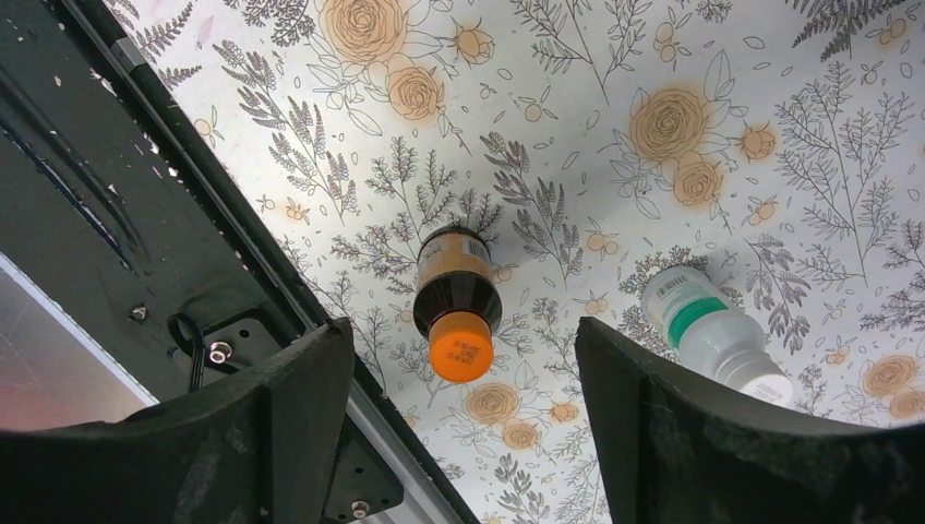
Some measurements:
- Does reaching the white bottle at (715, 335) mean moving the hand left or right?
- Right
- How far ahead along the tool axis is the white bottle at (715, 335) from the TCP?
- 49 mm
